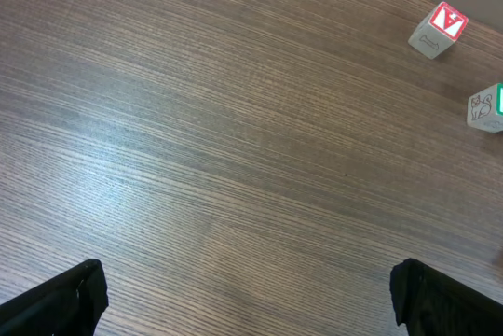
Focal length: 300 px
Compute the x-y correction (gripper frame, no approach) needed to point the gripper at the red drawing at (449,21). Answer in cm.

17.2 cm to the right, then 7.2 cm up.

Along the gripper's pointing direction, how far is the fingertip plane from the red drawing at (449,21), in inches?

Around 8.9 in.

